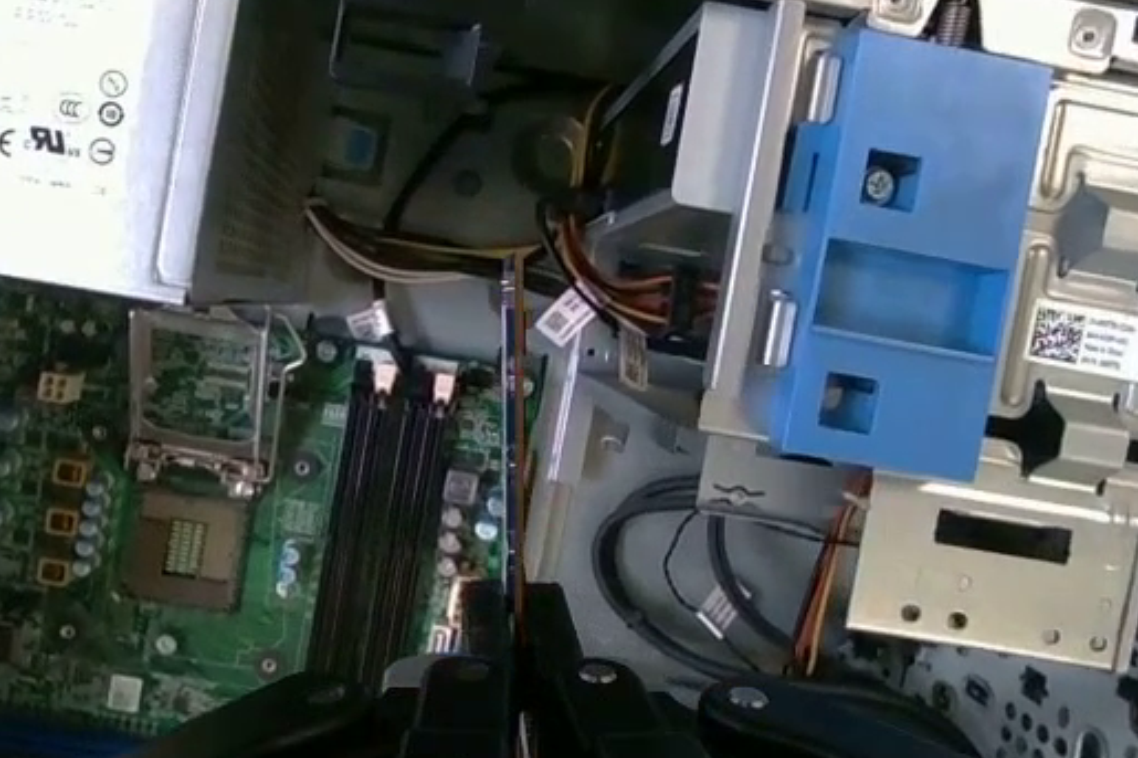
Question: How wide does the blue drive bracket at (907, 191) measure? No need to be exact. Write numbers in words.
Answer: Four centimetres.

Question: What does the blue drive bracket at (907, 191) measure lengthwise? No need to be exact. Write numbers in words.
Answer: Eight centimetres.

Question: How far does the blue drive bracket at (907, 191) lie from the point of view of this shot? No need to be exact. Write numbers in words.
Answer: Seventeen centimetres.

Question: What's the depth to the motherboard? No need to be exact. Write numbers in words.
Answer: Thirty-two centimetres.

